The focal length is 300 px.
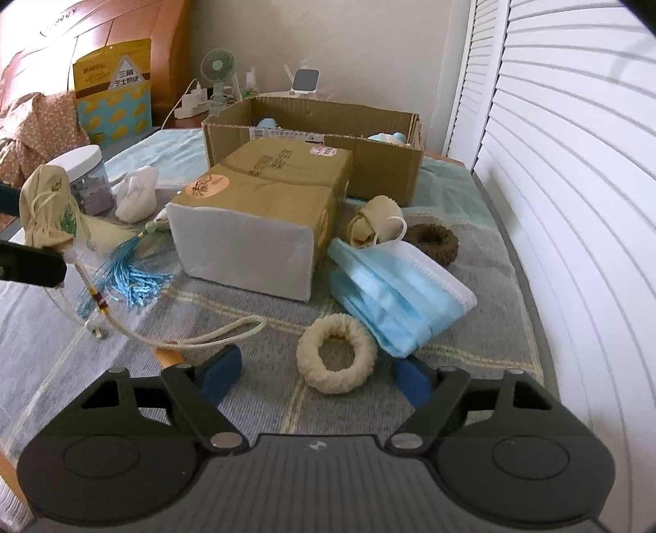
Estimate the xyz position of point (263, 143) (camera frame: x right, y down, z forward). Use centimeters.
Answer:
(-4.6, -11.9, 24.0)

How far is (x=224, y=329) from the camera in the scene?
0.17m

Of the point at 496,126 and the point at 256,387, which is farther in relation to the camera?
the point at 496,126

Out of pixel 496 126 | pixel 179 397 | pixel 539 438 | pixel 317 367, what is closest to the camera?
pixel 539 438

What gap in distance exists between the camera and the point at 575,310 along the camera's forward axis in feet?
0.52

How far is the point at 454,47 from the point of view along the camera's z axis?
24.84 inches

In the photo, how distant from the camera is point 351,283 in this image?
17.6 centimetres

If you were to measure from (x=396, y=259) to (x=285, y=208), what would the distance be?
68 millimetres

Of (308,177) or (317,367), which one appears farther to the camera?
(308,177)

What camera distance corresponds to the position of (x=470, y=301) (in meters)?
0.15

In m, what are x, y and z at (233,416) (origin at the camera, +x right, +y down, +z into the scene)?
(-0.041, 0.066, 0.136)

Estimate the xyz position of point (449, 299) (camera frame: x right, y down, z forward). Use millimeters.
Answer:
(68, 9, 147)

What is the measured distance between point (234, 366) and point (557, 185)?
0.28m

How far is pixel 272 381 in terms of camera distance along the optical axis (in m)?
0.15

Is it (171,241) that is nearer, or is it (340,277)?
(340,277)

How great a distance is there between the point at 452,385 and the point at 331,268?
14.4 centimetres

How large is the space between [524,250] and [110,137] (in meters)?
1.02

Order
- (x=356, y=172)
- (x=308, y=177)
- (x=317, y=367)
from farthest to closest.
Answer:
(x=356, y=172)
(x=308, y=177)
(x=317, y=367)

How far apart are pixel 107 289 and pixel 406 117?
373 mm

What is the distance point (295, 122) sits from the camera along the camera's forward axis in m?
0.38

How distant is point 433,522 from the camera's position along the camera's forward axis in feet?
0.11

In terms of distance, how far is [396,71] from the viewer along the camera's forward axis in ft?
2.47

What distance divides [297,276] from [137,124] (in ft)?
2.98
